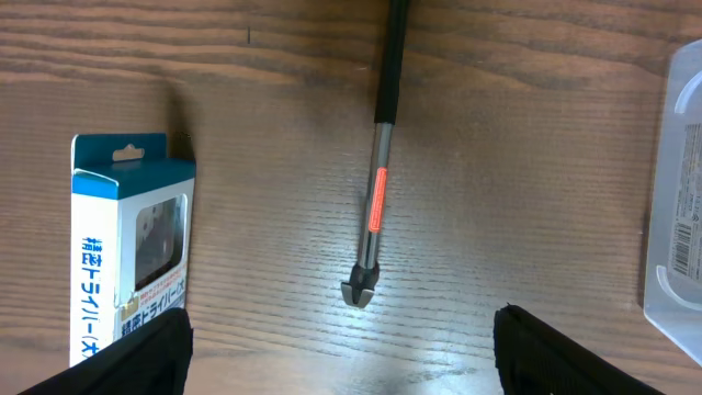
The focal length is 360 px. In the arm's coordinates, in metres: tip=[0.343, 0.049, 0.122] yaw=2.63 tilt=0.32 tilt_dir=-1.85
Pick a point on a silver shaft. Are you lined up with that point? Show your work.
Silver shaft: at (369, 245)
Spot straight below the gripper: (365, 231)
Gap right in the picture ≈ 0.002 m
Gap up in the picture ≈ -0.007 m
Picture right, in the arm's axes = (cos(yaw), sin(yaw)) = (cos(2.63), sin(2.63)) = (-0.872, 0.490)
Picture up, in the arm's axes = (-sin(yaw), cos(yaw)) = (-0.490, -0.872)
Move = gap right · picture right + gap up · picture up = 0.002 · (-0.872, 0.490) + (-0.007) · (-0.490, -0.872) = (0.002, 0.007) m
New position = tip + move = (0.343, 0.049) + (0.002, 0.007) = (0.345, 0.056) m
Length of the move = √(0.002² + 0.007²) = 0.007 m
Lined up (within 0.02 m)? 0.007 < 0.02, so yes
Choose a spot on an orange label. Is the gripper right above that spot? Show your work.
Orange label: at (381, 177)
Spot straight below the gripper: (365, 231)
Gap right in the picture ≈ 0.008 m
Gap up in the picture ≈ 0.029 m
Picture right, in the arm's axes = (cos(yaw), sin(yaw)) = (cos(2.63), sin(2.63)) = (-0.872, 0.490)
Picture up, in the arm's axes = (-sin(yaw), cos(yaw)) = (-0.490, -0.872)
Move = gap right · picture right + gap up · picture up = 0.008 · (-0.872, 0.490) + 0.029 · (-0.490, -0.872) = (-0.021, -0.021) m
New position = tip + move = (0.343, 0.049) + (-0.021, -0.021) = (0.322, 0.028) m
Length of the move = √((-0.021)² + (-0.021)²) = 0.030 m
Lined up (within 0.02 m)? 0.030 ≥ 0.02, so no
